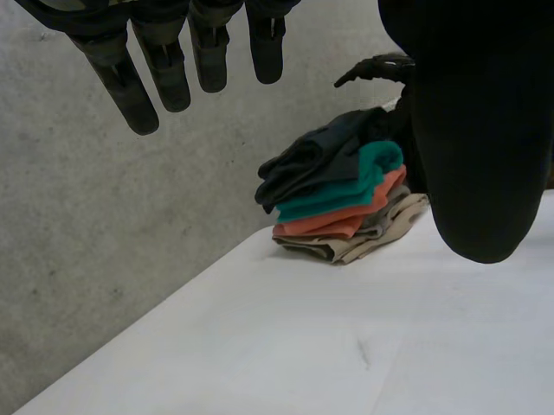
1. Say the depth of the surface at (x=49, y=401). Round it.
around 52 centimetres
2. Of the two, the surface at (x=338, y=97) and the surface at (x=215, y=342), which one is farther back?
the surface at (x=338, y=97)
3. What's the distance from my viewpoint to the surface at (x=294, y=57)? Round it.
around 122 centimetres
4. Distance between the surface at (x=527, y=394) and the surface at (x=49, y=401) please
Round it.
around 62 centimetres
